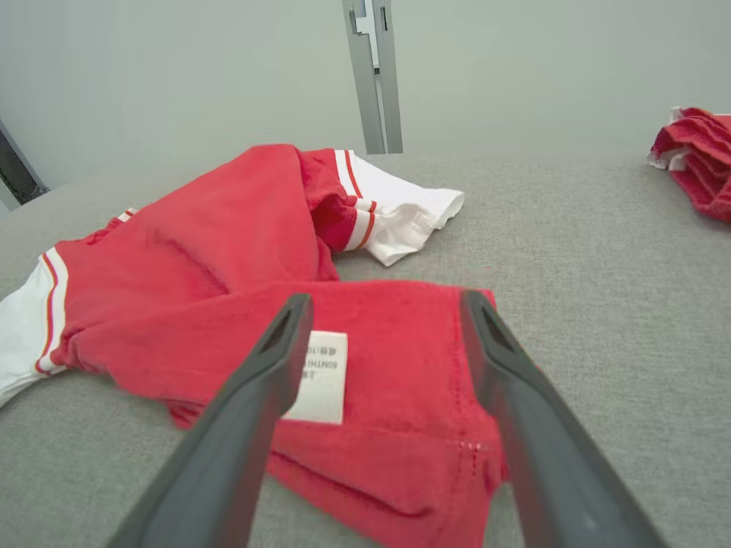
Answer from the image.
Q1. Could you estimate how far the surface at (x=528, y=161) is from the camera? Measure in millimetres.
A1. ~380 mm.

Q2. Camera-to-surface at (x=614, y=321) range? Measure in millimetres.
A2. ~202 mm.

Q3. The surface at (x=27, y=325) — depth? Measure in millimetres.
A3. ~269 mm.

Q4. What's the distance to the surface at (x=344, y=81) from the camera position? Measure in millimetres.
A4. ~704 mm.

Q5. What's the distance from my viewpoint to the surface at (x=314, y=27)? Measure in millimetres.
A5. ~657 mm.

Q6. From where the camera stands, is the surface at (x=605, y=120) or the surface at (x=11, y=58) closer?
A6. The surface at (x=605, y=120).

